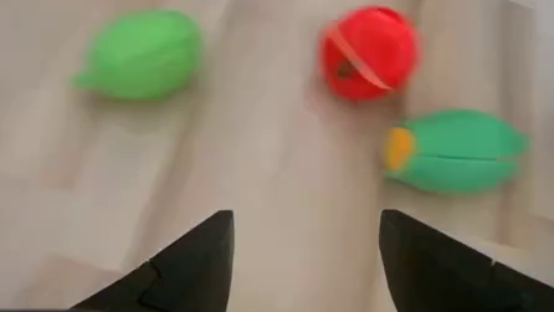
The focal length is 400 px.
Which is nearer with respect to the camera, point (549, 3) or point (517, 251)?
point (517, 251)

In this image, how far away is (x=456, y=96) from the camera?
0.935ft

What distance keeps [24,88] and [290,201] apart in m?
0.18

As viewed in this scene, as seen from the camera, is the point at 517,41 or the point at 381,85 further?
the point at 517,41

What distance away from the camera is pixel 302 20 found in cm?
29.2

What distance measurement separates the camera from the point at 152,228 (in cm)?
22.7

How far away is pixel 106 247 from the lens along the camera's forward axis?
0.22 meters

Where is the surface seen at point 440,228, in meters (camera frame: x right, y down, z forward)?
(0.101, 0.045, 0.249)

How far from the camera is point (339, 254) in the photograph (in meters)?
0.23

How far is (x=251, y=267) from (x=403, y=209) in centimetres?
10.0

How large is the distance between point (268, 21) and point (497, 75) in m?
0.17

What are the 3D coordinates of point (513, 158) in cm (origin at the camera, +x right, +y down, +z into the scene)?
(14.0, 0.1, 23.9)

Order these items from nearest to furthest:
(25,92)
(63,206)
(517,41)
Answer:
1. (63,206)
2. (25,92)
3. (517,41)

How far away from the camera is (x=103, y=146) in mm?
240

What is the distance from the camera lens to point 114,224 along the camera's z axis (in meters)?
0.23

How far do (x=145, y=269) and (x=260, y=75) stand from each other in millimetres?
215

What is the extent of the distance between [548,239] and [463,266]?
233 mm

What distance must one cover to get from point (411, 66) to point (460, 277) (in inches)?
7.78

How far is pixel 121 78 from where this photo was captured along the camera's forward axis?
22.6 centimetres

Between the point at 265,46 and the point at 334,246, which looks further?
the point at 265,46

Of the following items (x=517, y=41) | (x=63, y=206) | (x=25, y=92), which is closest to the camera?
(x=63, y=206)

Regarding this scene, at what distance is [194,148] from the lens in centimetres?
24.7

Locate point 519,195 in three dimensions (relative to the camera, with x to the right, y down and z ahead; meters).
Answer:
(0.160, 0.026, 0.264)
